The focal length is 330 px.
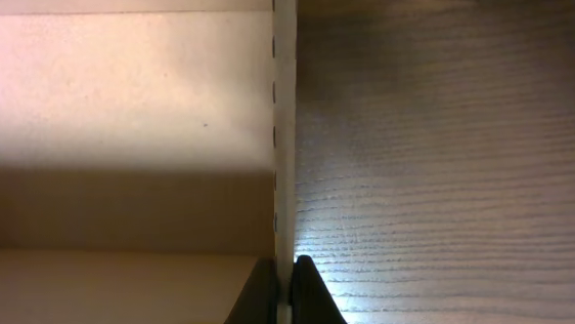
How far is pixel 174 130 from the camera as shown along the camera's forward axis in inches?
6.91

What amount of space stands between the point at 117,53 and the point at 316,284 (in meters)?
0.160

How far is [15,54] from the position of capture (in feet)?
0.570

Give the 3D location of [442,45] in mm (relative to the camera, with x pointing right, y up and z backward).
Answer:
(79, 59, -170)

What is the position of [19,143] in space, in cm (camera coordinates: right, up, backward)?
(-14.9, 1.1, -17.9)

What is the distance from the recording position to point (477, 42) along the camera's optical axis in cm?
16.9

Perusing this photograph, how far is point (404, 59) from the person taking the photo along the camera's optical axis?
0.562 feet

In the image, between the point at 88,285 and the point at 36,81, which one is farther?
the point at 36,81

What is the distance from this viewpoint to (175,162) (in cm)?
17.8

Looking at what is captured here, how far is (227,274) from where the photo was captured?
0.164 metres

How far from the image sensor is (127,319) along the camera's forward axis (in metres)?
0.126

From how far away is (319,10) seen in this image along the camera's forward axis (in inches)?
6.69

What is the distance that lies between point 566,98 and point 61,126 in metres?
0.266

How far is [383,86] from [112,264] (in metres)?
0.169

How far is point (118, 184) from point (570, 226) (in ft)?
0.798

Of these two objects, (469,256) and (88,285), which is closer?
(88,285)

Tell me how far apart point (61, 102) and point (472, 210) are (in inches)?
8.99

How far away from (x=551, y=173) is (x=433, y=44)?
0.091m

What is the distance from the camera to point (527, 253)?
0.179m

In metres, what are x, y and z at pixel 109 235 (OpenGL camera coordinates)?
(-0.100, -0.041, -0.184)

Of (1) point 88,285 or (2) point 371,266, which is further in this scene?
(2) point 371,266
